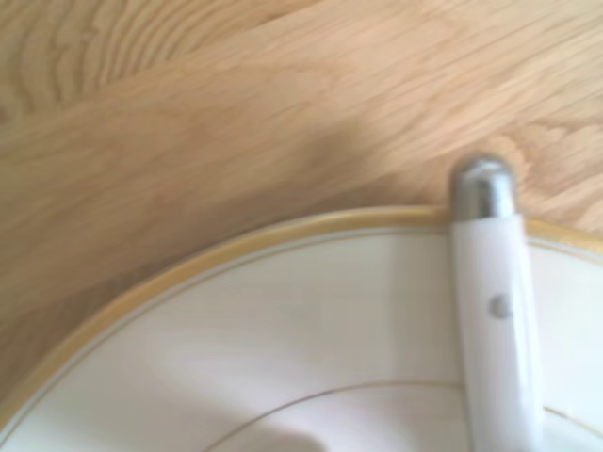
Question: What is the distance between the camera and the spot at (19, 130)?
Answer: 6.2 in

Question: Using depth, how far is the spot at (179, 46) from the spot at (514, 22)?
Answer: 3.7 in

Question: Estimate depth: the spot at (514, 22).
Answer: 6.2 in

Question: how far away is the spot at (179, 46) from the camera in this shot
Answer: 6.2 in

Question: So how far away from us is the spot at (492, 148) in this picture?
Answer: 6.2 in

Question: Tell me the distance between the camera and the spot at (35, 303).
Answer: 6.1 in

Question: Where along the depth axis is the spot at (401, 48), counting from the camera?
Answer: 6.2 in

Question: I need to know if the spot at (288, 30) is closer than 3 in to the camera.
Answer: No

